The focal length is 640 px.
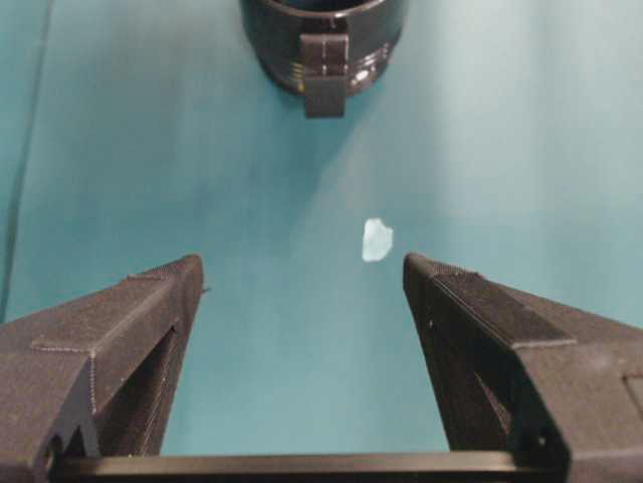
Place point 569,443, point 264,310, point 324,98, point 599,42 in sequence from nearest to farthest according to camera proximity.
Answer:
point 569,443
point 324,98
point 264,310
point 599,42

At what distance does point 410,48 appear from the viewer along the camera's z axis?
0.970 feet

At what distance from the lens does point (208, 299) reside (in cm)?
26.3

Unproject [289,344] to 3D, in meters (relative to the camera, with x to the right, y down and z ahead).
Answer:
(-0.008, 0.043, 0.256)

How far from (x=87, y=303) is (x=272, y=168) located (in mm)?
179

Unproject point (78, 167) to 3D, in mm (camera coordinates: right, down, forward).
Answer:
(-102, -31, 281)

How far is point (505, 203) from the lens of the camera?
27.2cm

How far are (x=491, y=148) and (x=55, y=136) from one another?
0.636 ft

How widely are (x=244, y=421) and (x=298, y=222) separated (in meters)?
0.08

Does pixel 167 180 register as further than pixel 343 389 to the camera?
Yes

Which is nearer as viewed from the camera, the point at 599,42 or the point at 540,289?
the point at 540,289

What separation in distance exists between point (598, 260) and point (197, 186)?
0.563 ft

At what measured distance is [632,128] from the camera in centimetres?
28.1

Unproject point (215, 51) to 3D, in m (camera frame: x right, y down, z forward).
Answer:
(-0.044, -0.086, 0.298)

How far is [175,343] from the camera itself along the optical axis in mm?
135

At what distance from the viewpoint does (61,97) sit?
0.957ft

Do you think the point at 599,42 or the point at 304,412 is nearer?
the point at 304,412

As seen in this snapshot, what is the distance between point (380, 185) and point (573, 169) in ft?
0.28

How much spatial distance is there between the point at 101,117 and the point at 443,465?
0.25 metres

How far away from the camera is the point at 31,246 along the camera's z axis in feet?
0.89

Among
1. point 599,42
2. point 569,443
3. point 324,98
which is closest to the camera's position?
point 569,443

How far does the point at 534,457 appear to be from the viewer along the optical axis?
7.8 cm

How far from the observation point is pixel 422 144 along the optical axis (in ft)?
0.92
